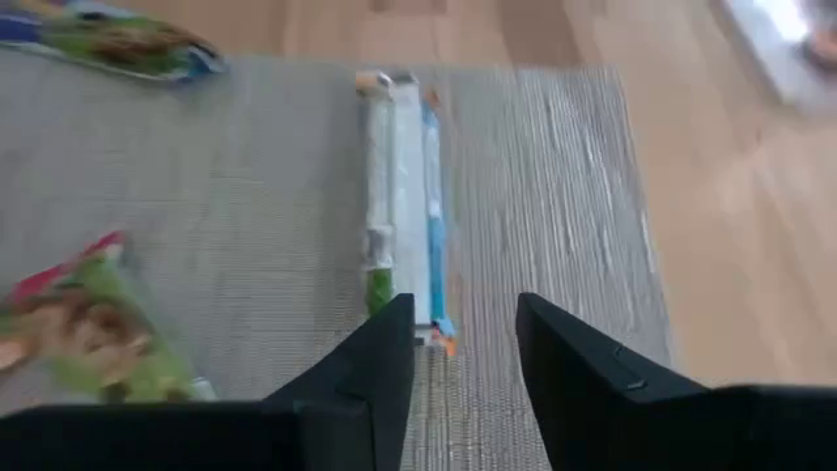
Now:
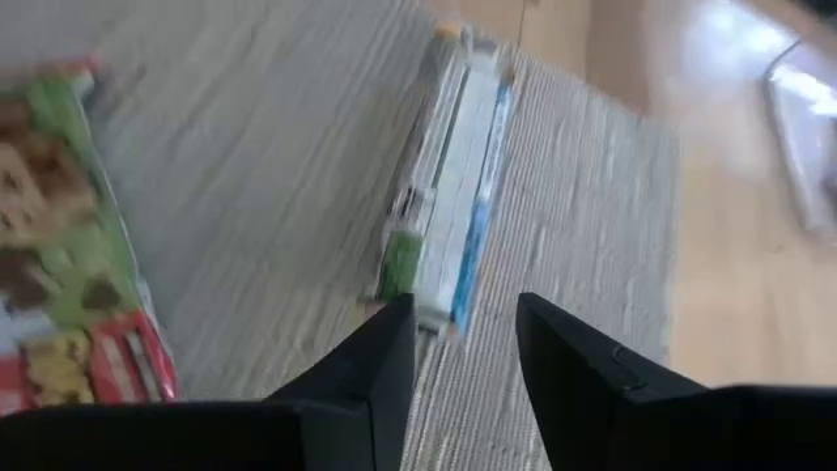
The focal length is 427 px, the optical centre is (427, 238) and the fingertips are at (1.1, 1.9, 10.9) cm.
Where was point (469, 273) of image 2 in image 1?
[441, 287]
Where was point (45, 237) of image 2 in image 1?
[127, 374]
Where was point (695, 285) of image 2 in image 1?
[671, 199]
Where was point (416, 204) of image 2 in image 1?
[380, 242]
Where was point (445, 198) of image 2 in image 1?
[402, 227]
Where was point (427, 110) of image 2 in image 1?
[368, 159]
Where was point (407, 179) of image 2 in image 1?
[366, 225]
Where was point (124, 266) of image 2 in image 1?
[185, 375]
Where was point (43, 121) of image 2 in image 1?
[94, 294]
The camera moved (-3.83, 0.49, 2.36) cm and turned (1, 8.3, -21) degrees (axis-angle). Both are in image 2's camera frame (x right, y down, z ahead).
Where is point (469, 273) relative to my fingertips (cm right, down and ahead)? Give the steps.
Same point in image 1: (441, 287)
Lens distortion: small
Corrected for the turn = (441, 287) rotated by (-1, -8.3, 21) degrees = (360, 285)
Parallax in x = 360 - 469 = -109 px
Pixels from centre = 360 - 427 = -67 px
Depth = (focal length × move right - pixels from centre × move ahead) / parallax = (427 × (-3.83) - (-67) × 2.36) / (-109) = (-1635.41 - (-158.12)) / (-109) = -1477.29 / (-109) = 13.6 cm
Right of the camera = (x - centre x) × depth / focal length = (469 - 427) × 13.6 / 427 = 1.3 cm
Down from the camera = (y - centre y) × depth / focal length = (273 - 238) × 13.6 / 427 = 1.1 cm
Offset = (right, down, depth) - fingertips = (1.3, 1.1, 13.6) - (1.1, 1.9, 10.9) = (0.2, -0.8, 2.7) cm
If I closed now, would that point be between the fingertips? no
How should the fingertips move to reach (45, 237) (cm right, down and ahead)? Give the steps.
Same point in image 1: (127, 374)
Lens distortion: small
Corrected for the turn = (127, 374) rotated by (-1, -8.3, 21) degrees = (-13, 256)
Parallax in x = -13 - 45 = -58 px
Pixels from centre = -13 - 427 = -440 px
Depth = (focal length × move right - pixels from centre × move ahead) / parallax = (427 × (-3.83) - (-440) × 2.36) / (-58) = (-1635.41 - (-1038.4)) / (-58) = -597.01 / (-58) = 10.3 cm
Right of the camera ≈ -9.4 cm
Down from the camera ≈ 0.0 cm
Offset = (right, down, depth) - fingertips = (-9.4, 0.0, 10.3) - (1.1, 1.9, 10.9) = (-10.5, -1.9, -0.6) cm
If I closed now, would that point be between the fingertips? no
